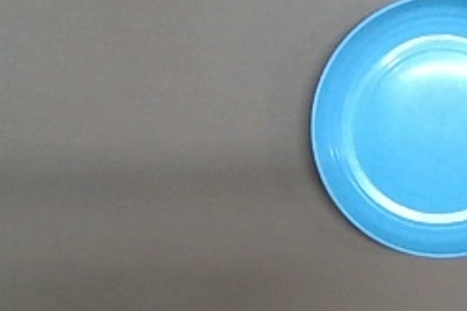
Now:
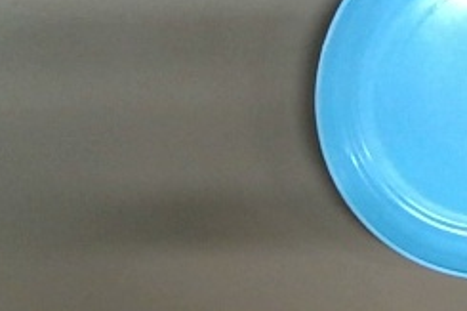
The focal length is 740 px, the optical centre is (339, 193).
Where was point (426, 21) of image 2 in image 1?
[387, 76]
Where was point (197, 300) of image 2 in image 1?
[225, 280]
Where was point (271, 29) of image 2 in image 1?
[282, 81]
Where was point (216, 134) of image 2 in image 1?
[242, 155]
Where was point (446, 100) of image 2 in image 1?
[403, 129]
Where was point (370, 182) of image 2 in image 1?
[351, 187]
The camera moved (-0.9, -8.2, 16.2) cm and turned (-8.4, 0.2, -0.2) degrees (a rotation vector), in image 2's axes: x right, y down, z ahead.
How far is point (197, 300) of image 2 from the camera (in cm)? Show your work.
Match in image 1: (225, 280)
Lens distortion: small
With the camera's turn undone = (225, 280) rotated by (8.4, -0.2, 0.2) degrees = (223, 171)
Disparity in y = 171 - 300 = -129 px
Pixels from centre = 171 - 193 = -22 px
Depth = (focal length × move down - pixels from centre × move ahead) / disparity = (740 × (-8.2) - (-22) × 16.2) / (-129) = (-6068 - (-356.4)) / (-129) = -5711.6 / (-129) = 44.3 cm
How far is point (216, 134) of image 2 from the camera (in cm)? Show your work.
Match in image 1: (242, 155)
Lens distortion: small
With the camera's turn undone = (242, 155) rotated by (8.4, -0.2, 0.2) degrees = (238, 44)
Disparity in y = 44 - 134 = -90 px
Pixels from centre = 44 - 193 = -149 px
Depth = (focal length × move down - pixels from centre × move ahead) / disparity = (740 × (-8.2) - (-149) × 16.2) / (-90) = (-6068 - (-2413.8)) / (-90) = -3654.2 / (-90) = 40.6 cm
